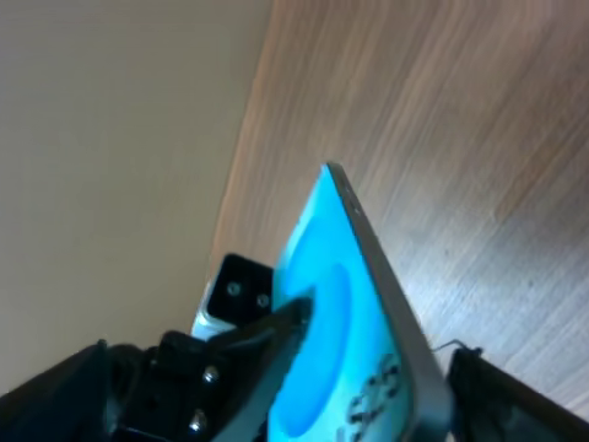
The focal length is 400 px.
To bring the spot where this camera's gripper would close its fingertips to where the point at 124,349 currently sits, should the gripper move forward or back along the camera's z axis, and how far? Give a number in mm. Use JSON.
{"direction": "forward", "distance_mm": 165}

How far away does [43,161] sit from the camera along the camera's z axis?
1.506 ft

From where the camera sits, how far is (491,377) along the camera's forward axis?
0.078m

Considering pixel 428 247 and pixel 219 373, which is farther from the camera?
pixel 428 247

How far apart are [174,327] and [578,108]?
78.0cm

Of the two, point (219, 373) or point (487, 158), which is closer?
point (219, 373)

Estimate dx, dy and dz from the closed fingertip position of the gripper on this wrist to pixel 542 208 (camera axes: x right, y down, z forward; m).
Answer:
(0.219, -0.046, 0.257)

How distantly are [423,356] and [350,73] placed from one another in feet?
1.443

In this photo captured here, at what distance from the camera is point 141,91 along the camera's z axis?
489mm

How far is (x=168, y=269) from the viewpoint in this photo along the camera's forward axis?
722mm

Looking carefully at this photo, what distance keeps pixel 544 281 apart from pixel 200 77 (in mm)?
461

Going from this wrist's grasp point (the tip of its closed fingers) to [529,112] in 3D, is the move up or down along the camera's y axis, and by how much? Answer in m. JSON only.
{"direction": "up", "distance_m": 0.127}

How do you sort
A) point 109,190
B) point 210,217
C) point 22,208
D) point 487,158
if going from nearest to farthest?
1. point 487,158
2. point 22,208
3. point 109,190
4. point 210,217

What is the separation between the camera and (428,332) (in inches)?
17.90

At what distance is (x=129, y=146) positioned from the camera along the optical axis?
20.59 inches

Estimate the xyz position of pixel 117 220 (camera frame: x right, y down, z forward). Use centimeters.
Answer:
(-26.4, -0.1, 58.0)

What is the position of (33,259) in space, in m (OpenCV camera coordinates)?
(-0.356, 0.053, 0.527)

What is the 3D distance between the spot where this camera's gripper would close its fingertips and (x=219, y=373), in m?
0.083

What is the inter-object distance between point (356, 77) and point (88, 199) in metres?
0.382

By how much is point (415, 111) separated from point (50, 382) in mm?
414

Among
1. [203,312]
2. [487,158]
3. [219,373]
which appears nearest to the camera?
[219,373]

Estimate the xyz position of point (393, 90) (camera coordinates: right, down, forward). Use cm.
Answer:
(10.6, -14.1, 43.1)

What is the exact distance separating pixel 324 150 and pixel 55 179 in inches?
13.39

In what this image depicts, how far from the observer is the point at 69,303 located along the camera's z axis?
0.615 meters

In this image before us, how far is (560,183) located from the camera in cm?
34.0

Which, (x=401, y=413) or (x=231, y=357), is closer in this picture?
(x=401, y=413)

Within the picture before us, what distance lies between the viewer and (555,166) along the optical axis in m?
0.339
